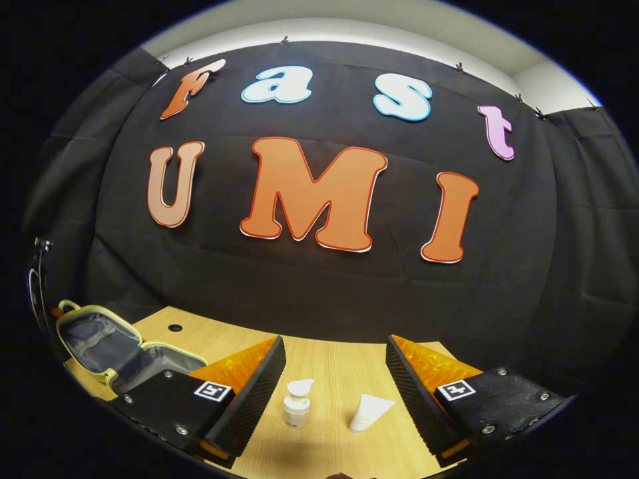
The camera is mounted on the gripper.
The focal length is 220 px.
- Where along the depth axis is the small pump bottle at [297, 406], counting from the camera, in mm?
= 257
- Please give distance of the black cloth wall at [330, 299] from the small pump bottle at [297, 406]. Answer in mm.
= 385
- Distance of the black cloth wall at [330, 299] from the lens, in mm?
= 616
